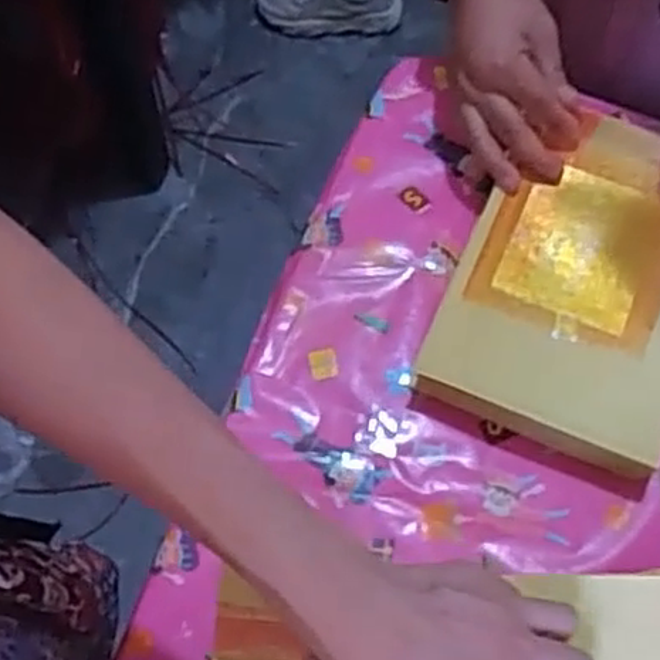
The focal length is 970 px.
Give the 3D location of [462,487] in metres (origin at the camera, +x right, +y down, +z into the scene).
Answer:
(0.086, 0.104, 0.629)

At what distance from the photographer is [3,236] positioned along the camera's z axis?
1.201 ft

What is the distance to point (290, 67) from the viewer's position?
5.698 feet

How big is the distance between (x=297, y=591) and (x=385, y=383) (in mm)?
282

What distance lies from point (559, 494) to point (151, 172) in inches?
44.59

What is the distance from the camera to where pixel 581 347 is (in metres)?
0.634

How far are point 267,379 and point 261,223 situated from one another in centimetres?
95.8

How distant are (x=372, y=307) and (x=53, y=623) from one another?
0.973 feet

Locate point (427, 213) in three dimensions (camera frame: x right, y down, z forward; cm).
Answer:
(6.9, -8.1, 70.6)

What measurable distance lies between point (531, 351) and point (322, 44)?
1197 millimetres

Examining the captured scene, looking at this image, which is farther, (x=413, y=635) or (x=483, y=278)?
(x=483, y=278)

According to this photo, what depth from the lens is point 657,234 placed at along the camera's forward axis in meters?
0.661

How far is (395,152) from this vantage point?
28.79 inches

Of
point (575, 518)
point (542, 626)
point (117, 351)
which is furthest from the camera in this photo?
point (575, 518)

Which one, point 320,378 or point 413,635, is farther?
point 320,378

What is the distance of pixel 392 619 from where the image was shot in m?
0.394

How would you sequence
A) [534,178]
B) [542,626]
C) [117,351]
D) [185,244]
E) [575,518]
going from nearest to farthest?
[117,351], [542,626], [575,518], [534,178], [185,244]

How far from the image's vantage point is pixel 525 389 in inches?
24.29

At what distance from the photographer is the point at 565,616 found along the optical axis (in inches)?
17.11

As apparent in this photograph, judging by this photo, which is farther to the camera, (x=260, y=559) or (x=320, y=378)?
(x=320, y=378)

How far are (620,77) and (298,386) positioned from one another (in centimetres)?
36.3

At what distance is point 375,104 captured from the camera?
749 millimetres

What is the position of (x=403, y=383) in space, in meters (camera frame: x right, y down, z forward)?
(0.049, 0.037, 0.649)
